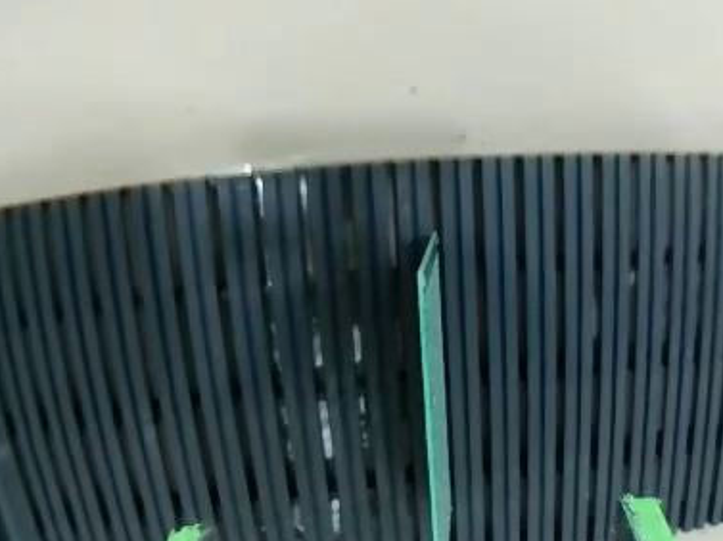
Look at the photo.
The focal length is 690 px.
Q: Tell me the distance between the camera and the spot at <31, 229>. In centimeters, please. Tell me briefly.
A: It's 24 cm away.
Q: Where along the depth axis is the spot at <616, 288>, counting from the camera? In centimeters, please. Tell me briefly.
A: It's 26 cm away.
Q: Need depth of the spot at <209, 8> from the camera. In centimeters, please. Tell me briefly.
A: About 25 cm from the camera.
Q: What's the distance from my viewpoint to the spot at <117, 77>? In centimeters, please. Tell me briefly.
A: It's about 25 cm away.
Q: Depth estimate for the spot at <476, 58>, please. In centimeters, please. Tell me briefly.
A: 26 cm or so.
